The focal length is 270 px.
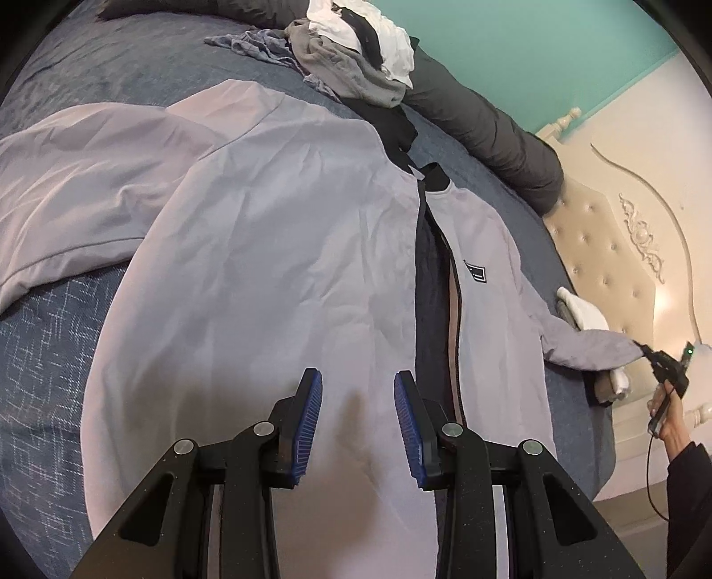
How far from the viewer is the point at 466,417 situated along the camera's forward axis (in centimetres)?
20.9

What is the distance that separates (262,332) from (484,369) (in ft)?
0.711

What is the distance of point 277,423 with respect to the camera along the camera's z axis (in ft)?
0.276

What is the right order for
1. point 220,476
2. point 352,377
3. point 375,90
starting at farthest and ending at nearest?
point 375,90, point 352,377, point 220,476

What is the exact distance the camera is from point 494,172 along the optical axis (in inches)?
31.78

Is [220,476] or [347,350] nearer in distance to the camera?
[220,476]

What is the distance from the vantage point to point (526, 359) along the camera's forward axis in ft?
1.038

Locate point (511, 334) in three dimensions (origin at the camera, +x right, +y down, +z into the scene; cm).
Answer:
(19.9, 3.8, 31.7)

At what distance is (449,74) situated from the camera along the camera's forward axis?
0.635m

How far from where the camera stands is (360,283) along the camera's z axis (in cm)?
20.7

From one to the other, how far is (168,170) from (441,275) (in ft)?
0.883

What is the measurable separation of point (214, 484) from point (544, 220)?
4.054 feet

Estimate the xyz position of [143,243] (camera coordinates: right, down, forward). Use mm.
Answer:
(-107, -30, 105)

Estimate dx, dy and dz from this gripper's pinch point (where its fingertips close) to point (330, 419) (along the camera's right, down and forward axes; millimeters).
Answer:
(-15, 31, 18)

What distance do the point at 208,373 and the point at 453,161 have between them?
68.3 centimetres

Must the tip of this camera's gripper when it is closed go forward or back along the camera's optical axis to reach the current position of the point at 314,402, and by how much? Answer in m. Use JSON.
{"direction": "back", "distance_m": 0.026}

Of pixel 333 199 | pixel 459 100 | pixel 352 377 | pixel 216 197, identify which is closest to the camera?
pixel 216 197

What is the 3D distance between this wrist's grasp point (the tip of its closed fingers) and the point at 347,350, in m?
0.046

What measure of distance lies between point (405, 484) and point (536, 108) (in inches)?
56.85

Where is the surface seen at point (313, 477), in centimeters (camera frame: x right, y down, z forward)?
(-2.4, 9.2, 12.7)

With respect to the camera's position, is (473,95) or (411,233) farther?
(473,95)

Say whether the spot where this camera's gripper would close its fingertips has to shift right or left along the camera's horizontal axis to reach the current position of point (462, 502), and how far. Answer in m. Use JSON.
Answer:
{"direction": "right", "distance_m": 0.027}

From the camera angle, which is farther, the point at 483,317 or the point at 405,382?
the point at 483,317

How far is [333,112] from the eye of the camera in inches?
13.39

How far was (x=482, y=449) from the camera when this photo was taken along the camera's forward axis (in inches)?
2.84

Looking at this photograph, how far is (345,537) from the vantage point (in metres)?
0.117

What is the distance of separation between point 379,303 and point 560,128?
1.402 meters
